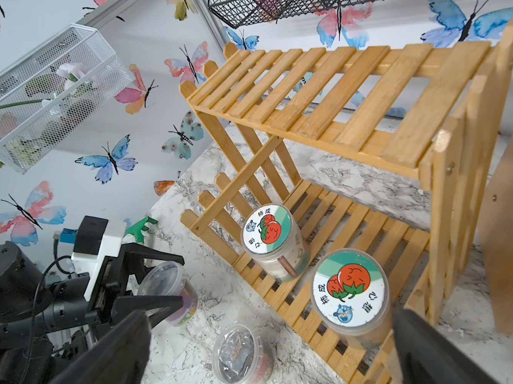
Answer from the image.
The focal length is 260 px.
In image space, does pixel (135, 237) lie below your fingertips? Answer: no
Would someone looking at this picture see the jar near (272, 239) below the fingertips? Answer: no
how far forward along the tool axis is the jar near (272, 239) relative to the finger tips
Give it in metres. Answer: 0.222
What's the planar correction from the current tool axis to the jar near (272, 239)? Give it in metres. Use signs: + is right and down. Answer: 0.008, 0.138
